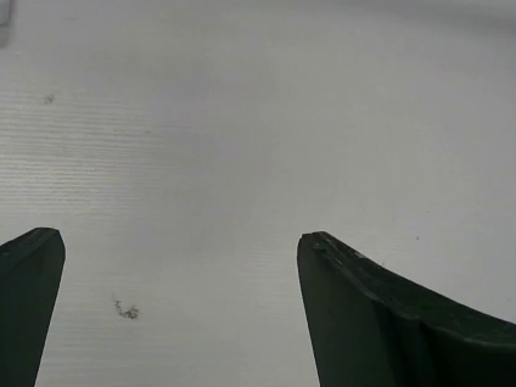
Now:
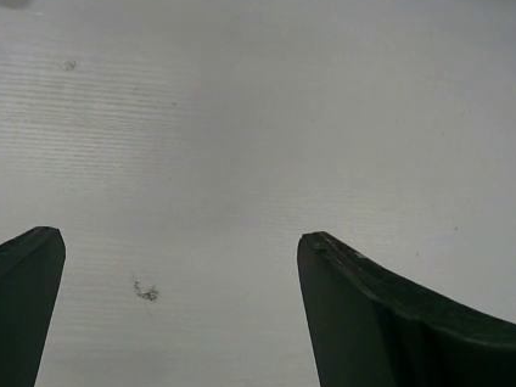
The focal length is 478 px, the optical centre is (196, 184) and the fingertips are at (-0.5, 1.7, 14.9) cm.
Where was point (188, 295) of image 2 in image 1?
[168, 312]
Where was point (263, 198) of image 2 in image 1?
[237, 217]
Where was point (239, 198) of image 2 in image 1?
[214, 219]
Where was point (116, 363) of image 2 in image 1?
[100, 381]
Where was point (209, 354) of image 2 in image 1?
[192, 369]
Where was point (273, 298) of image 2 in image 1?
[252, 313]
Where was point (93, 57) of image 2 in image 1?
[70, 91]
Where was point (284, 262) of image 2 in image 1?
[261, 277]
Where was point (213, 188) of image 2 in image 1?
[189, 209]
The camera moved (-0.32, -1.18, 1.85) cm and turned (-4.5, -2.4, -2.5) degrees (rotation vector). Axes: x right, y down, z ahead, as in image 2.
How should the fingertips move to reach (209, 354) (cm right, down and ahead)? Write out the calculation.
In image 1: (192, 369)
Lens distortion: small
With the camera's turn undone = (192, 369) rotated by (4.5, 2.4, 2.5) degrees = (205, 327)
Disparity in y = 327 - 354 = -27 px
Pixels from centre = 327 - 184 = 143 px
Depth = (focal length · move down - pixels from centre · move ahead) / disparity = (478 · (-1.18) - 143 · 1.85) / (-27) = (-564.04 - 264.55) / (-27) = -828.59 / (-27) = 30.7 cm
Right of the camera = (x - centre x) · depth / focal length = (209 - 196) · 30.7 / 478 = 0.8 cm
Down from the camera = (y - centre y) · depth / focal length = (354 - 184) · 30.7 / 478 = 10.9 cm
From the fingertips = (right, down, depth) - fingertips = (0.8, 10.9, 30.7) - (-0.5, 1.7, 14.9) = (1.3, 9.2, 15.8) cm
Would closing now pinch that exact spot? no
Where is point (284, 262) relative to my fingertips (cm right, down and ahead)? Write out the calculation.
In image 1: (261, 277)
Lens distortion: small
With the camera's turn undone = (261, 277) rotated by (4.5, 2.4, 2.5) degrees = (277, 242)
Disparity in y = 242 - 262 = -20 px
Pixels from centre = 242 - 184 = 58 px
Depth = (focal length · move down - pixels from centre · move ahead) / disparity = (478 · (-1.18) - 58 · 1.85) / (-20) = (-564.04 - 107.3) / (-20) = -671.34 / (-20) = 33.6 cm
Right of the camera = (x - centre x) · depth / focal length = (284 - 196) · 33.6 / 478 = 6.2 cm
Down from the camera = (y - centre y) · depth / focal length = (262 - 184) · 33.6 / 478 = 5.5 cm
From the fingertips = (right, down, depth) - fingertips = (6.2, 5.5, 33.6) - (-0.5, 1.7, 14.9) = (6.7, 3.8, 18.7) cm
Would closing now pinch that exact spot? no
